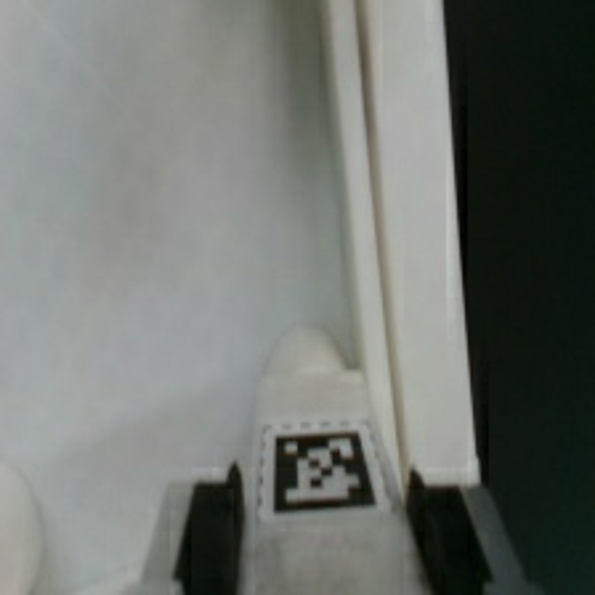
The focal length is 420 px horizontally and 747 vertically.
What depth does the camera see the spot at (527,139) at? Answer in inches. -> Around 5.7 inches.
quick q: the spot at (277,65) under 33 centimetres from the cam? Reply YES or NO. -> YES
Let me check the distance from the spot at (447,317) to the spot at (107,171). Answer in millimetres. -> Best guess: 111 millimetres.
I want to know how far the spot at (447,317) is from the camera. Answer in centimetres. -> 12.3 centimetres.
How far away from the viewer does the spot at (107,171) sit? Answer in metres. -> 0.138 metres from the camera.
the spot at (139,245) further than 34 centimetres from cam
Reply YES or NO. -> NO
